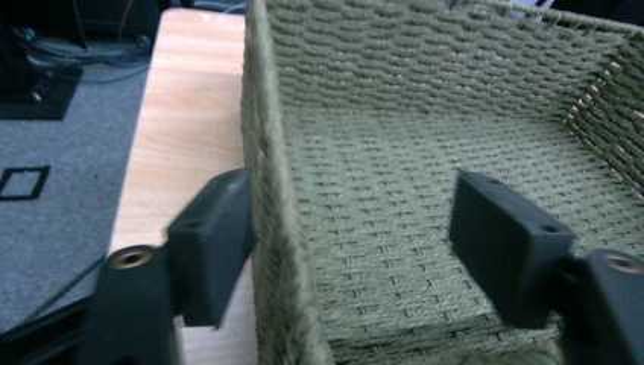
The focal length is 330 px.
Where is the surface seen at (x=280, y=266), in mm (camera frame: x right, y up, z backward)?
(-11, -22, -86)

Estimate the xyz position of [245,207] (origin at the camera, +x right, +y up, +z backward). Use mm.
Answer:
(-21, -7, -91)

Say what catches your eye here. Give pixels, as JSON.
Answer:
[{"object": "green woven rope basket", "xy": [426, 228]}]

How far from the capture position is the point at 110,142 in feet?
3.36

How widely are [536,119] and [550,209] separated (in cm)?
15.2

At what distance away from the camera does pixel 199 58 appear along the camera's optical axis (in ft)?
1.14

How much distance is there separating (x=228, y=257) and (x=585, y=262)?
0.08 metres

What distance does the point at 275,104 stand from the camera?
0.11m

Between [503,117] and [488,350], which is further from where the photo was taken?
[503,117]

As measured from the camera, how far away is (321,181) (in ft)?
0.82

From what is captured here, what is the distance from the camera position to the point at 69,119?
1053mm

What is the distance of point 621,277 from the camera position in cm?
6.2

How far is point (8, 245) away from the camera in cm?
75.9

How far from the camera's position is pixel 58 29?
3.980 ft

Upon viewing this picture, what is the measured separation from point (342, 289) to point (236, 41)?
31.7 centimetres

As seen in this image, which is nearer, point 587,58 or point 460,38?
point 460,38

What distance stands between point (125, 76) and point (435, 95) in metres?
1.30

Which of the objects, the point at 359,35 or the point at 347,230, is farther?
the point at 359,35
